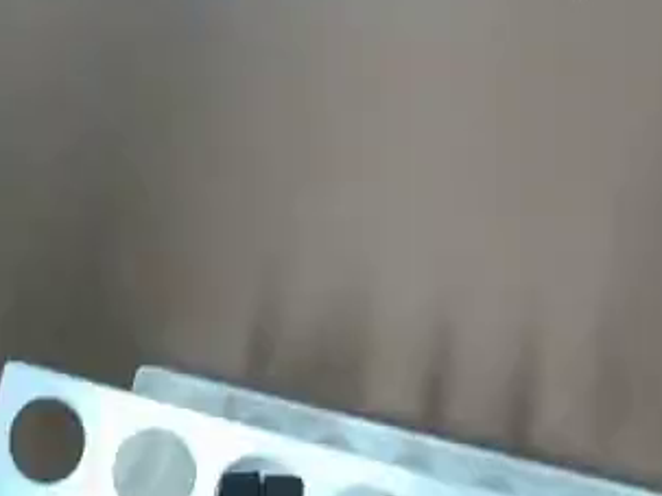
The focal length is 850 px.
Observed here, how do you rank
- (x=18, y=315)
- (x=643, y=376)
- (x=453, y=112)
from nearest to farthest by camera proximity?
(x=643, y=376)
(x=453, y=112)
(x=18, y=315)

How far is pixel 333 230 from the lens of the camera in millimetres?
309

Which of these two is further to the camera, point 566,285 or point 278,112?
point 278,112

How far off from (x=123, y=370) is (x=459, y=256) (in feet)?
0.432

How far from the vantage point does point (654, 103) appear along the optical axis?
0.294m

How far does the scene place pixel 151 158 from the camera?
0.328 metres

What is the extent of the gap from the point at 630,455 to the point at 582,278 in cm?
5.9

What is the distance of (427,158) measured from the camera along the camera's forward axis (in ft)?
1.005

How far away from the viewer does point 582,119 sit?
29.8 centimetres

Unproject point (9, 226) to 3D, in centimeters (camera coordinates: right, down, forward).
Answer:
(-12.9, -0.9, 33.6)

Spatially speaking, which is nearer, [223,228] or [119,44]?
[223,228]

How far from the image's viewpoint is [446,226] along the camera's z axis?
30.1 cm

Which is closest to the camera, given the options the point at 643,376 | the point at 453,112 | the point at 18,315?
the point at 643,376

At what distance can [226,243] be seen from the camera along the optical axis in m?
0.317

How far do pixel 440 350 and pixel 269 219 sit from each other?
0.079 m

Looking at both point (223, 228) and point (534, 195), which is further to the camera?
point (223, 228)

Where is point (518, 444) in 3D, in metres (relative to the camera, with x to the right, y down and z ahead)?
(0.062, 0.065, 0.285)

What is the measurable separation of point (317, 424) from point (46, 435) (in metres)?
0.096

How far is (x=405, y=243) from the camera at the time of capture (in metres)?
0.303

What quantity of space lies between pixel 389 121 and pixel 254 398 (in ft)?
0.367

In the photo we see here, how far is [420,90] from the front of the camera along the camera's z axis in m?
0.311

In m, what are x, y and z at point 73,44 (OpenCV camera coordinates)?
(-0.106, -0.084, 0.343)

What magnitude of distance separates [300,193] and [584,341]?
0.113 meters
